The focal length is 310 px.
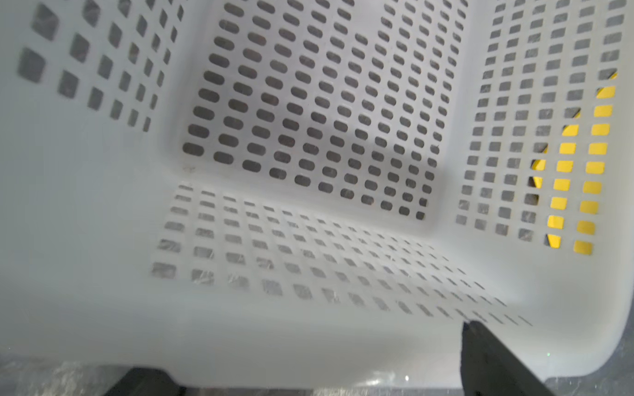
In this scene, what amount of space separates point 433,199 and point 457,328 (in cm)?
12.5

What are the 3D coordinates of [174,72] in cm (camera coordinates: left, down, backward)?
(7.1, -6.0, -15.3)

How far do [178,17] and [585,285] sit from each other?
23.9 centimetres

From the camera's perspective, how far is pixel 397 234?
0.710 ft

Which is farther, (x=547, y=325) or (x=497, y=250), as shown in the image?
(x=497, y=250)

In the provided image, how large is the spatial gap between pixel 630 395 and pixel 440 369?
0.441 m

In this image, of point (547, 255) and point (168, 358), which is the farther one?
point (547, 255)

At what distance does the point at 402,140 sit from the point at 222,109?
0.122 m

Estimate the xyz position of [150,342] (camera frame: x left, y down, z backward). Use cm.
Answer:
(3.7, 3.0, -7.5)

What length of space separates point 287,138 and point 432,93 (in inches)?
4.66

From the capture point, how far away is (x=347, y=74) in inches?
7.66

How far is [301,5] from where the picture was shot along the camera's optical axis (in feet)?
0.591

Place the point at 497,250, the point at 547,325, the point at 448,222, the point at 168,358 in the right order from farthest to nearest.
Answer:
the point at 448,222 → the point at 497,250 → the point at 547,325 → the point at 168,358

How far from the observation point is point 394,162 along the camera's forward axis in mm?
217

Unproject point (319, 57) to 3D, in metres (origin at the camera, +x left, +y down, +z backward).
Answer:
(-0.002, -0.083, -0.187)

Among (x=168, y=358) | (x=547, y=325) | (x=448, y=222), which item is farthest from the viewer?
(x=448, y=222)

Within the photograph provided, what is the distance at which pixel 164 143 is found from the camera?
159 millimetres

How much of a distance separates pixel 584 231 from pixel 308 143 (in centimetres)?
16.0

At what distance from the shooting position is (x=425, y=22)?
8.39 inches

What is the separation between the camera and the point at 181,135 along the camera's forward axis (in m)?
0.164

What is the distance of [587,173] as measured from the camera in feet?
0.544

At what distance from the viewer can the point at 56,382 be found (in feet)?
0.524

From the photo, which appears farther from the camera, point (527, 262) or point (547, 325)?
point (527, 262)
